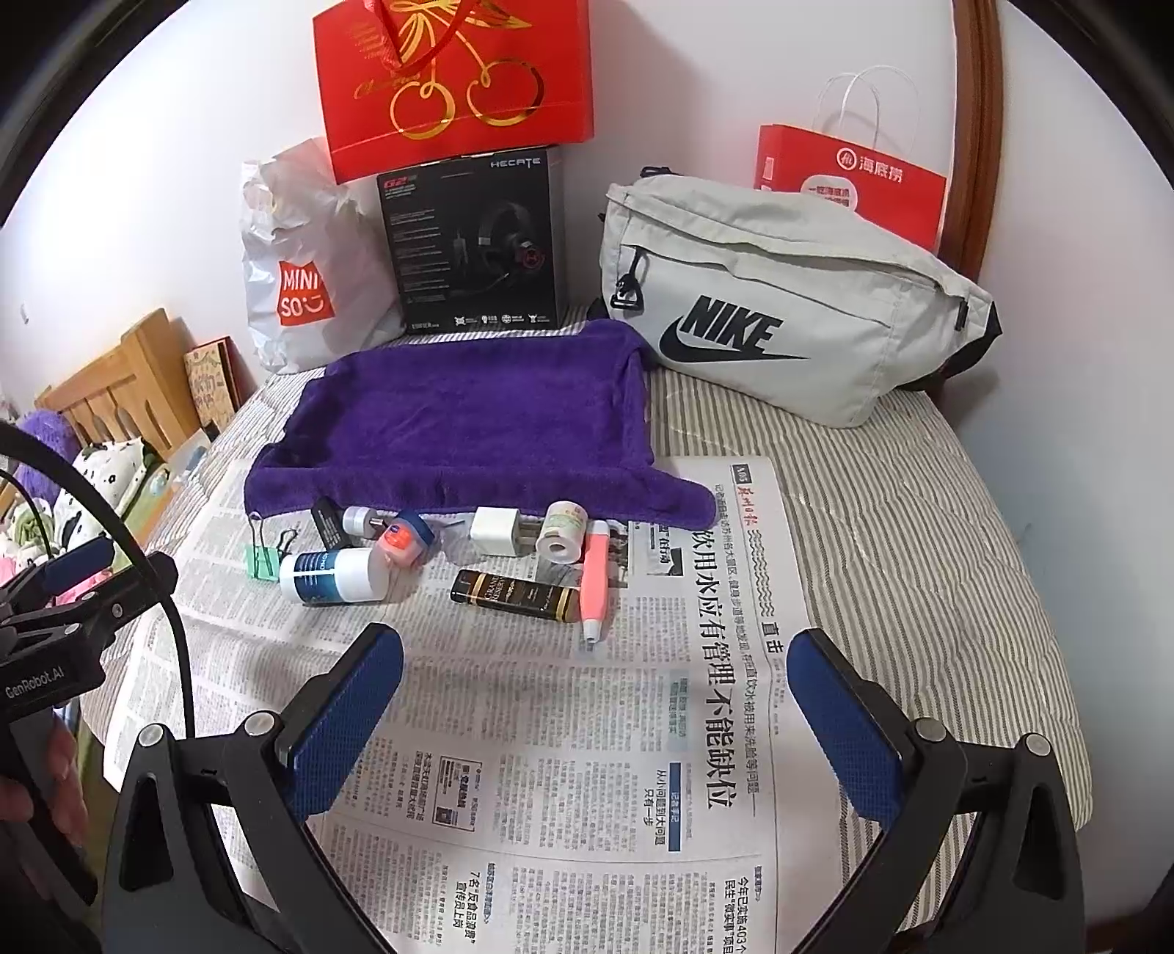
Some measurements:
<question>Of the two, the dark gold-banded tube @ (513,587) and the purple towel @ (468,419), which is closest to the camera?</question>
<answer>the dark gold-banded tube</answer>
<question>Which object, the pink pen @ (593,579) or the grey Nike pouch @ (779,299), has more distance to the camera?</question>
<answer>the grey Nike pouch</answer>
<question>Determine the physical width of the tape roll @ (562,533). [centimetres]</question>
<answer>2.9 centimetres</answer>
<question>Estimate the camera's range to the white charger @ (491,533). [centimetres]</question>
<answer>29.0 centimetres</answer>
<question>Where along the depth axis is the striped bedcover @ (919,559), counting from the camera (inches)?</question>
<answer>11.3 inches</answer>
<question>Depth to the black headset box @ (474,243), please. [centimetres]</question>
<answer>46.0 centimetres</answer>
